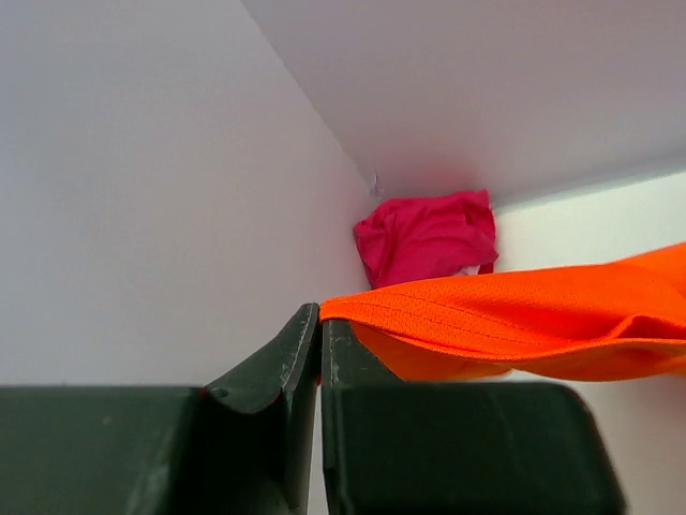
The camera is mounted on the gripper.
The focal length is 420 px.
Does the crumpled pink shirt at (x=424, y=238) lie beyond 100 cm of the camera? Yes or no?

No.

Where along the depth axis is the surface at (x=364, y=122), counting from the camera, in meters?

0.723 m.

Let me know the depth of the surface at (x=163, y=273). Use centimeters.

37.1 cm.

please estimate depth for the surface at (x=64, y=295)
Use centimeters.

29.4 cm.

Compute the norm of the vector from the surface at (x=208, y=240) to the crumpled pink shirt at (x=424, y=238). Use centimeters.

41.2 cm.

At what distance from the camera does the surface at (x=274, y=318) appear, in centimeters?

49.9 cm.

